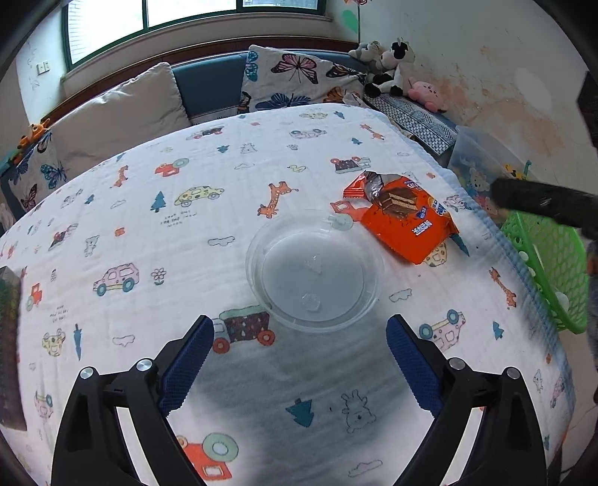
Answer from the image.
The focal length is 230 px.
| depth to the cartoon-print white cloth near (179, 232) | 0.181 meters |
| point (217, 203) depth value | 0.202 meters |
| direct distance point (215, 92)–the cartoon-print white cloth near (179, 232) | 0.932 meters |
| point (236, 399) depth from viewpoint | 0.114 meters |
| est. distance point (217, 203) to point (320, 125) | 0.214 meters |
